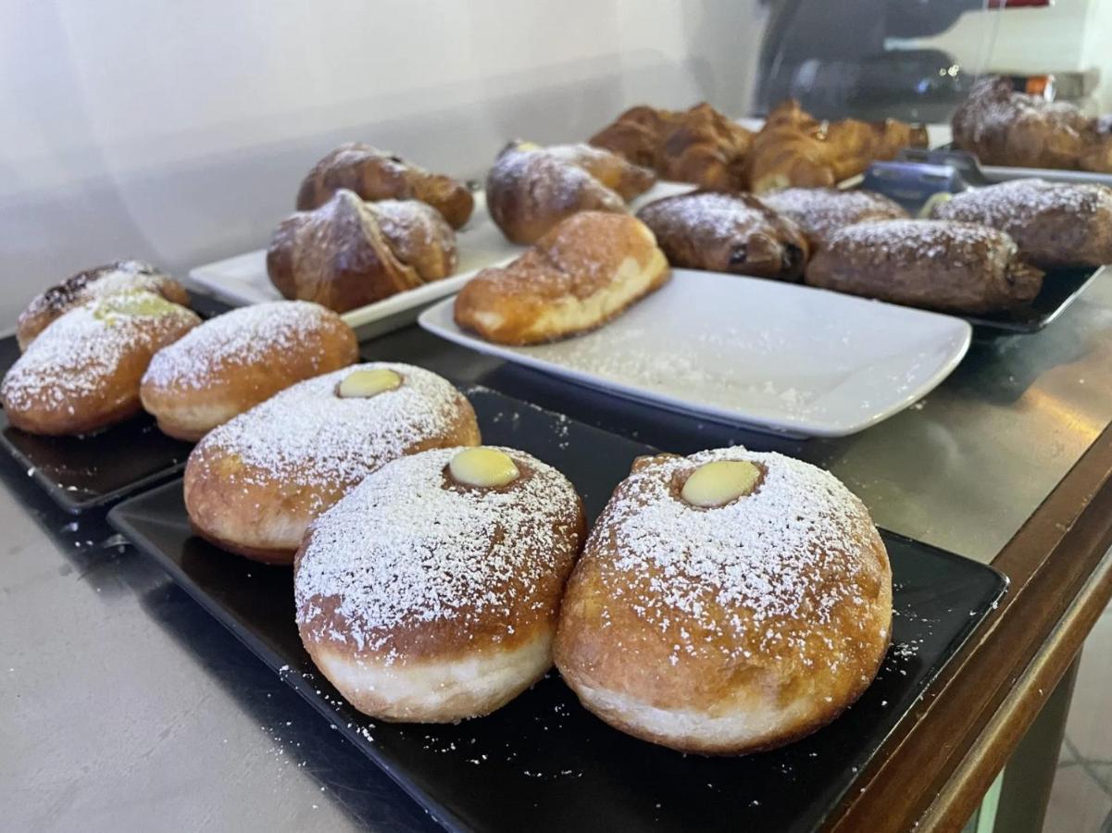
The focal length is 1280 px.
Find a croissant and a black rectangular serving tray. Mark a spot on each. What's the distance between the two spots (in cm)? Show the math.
Croissant: pixel (358, 252), depth: about 67.7 cm
Black rectangular serving tray: pixel (548, 722), depth: about 37.0 cm
Difference across the image: about 20.4 cm
Depth difference = 67.7 - 37.0 = 30.7 cm
Total distance = sqrt(difference across the image^2 + depth difference^2) = sqrt(20.4^2 + 30.7^2) = 36.9 cm
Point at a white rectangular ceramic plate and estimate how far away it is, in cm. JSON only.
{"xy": [754, 354], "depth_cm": 60.6}
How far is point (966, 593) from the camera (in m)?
0.39
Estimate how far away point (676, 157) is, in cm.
95.5
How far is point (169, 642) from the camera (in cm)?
42.8
